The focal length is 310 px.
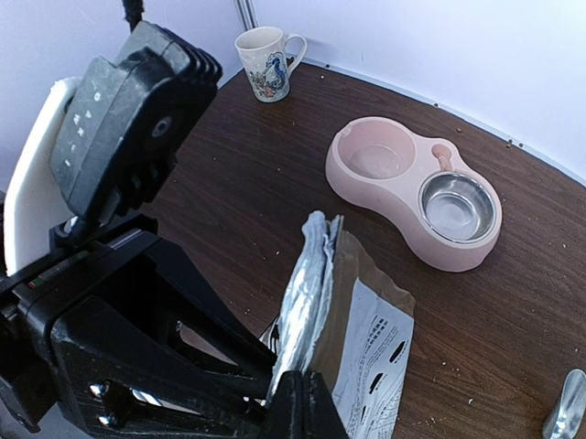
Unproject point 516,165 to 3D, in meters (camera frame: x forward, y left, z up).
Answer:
(0.467, -0.403, 0.095)

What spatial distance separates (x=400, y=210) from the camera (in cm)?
42.2

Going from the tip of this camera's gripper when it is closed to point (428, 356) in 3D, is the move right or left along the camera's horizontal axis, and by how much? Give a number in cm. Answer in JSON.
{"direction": "right", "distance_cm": 16.8}

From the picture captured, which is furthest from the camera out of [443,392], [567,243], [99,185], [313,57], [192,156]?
[313,57]

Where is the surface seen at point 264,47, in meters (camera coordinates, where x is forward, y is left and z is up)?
(0.494, 0.059, 0.303)

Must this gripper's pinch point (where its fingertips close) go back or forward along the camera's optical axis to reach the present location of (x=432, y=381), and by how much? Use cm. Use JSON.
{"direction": "forward", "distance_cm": 24.2}

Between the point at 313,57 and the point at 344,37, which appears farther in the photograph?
the point at 313,57

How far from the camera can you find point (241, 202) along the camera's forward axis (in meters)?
0.506

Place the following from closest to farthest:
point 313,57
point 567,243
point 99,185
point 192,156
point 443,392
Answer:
point 99,185, point 443,392, point 567,243, point 192,156, point 313,57

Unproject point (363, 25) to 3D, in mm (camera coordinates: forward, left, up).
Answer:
(538, -135, 391)

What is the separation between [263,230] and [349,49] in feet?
1.462

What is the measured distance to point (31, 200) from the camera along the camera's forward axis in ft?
0.227

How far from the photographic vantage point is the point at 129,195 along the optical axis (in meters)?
0.082

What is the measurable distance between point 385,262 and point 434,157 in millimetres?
178

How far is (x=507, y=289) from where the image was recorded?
0.372 m

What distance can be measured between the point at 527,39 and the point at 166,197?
0.692 meters

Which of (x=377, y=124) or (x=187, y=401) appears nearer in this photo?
(x=187, y=401)

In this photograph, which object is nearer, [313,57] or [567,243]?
[567,243]

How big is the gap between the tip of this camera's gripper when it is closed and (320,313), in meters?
0.025

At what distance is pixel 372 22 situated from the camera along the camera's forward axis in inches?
20.54

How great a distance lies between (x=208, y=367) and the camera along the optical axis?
0.124 m

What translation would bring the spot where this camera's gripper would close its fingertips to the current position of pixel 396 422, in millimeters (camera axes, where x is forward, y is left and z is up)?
(225, -123, -202)

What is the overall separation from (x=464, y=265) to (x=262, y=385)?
1.215 feet

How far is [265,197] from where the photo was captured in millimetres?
504

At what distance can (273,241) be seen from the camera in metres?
0.463

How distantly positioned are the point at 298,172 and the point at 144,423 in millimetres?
462

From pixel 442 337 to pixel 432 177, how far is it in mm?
226
